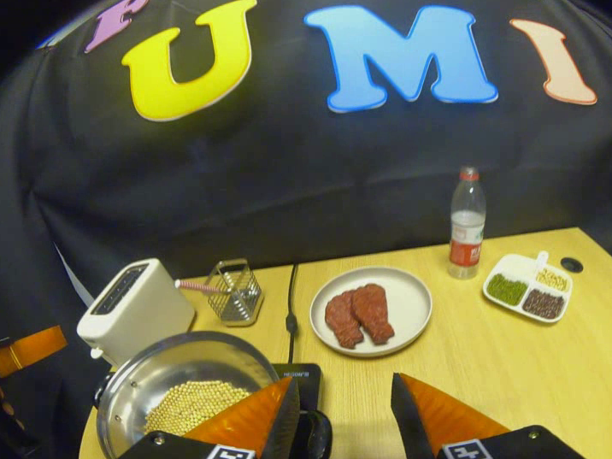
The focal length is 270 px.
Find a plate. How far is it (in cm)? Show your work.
Location: (406, 290)
Opposite edges: (310, 311), (431, 311)
Size in the image = 431 - 310 = 121 px
Actual size ~ 21.0 cm
Depth = focal length * actual size / size in the image = 270 * 21.0 / 121 = 46.9 cm
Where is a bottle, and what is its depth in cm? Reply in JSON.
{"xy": [467, 204], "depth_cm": 41.7}
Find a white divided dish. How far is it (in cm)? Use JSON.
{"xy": [516, 267], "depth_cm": 46.9}
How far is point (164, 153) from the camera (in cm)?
43.9
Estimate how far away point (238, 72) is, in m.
0.355
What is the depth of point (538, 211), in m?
0.525
